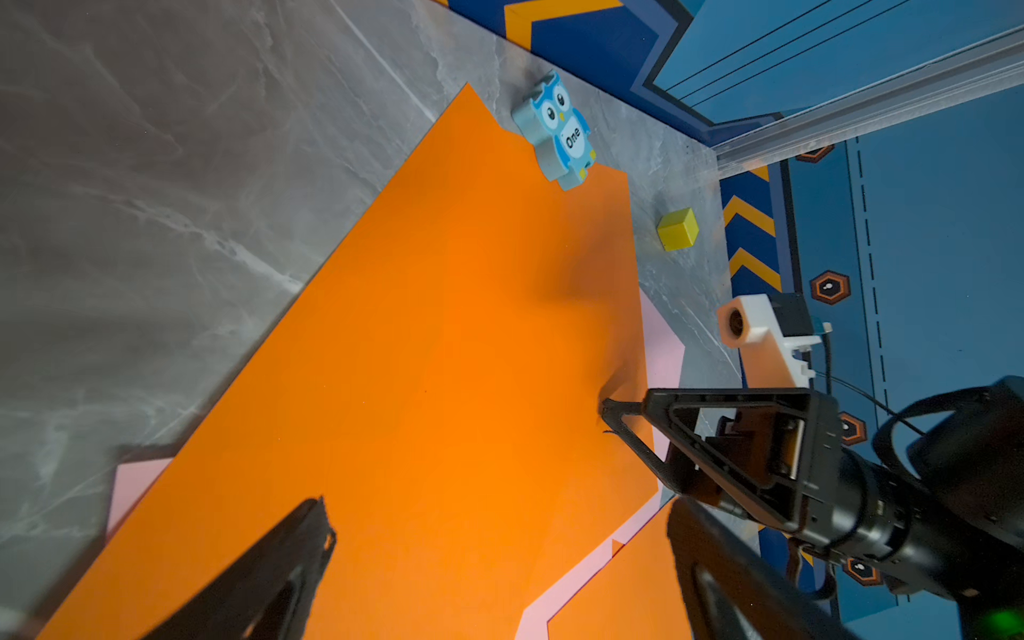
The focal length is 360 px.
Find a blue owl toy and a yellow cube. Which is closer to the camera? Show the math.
Blue owl toy: at (552, 125), depth ≈ 25.5 cm
Yellow cube: at (677, 228), depth ≈ 37.9 cm
Comparison: 25.5 < 37.9
Answer: blue owl toy
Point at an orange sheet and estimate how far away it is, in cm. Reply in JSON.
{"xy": [410, 403], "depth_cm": 18.8}
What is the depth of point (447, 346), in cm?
20.5
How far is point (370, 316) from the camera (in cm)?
17.7
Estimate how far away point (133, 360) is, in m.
0.122
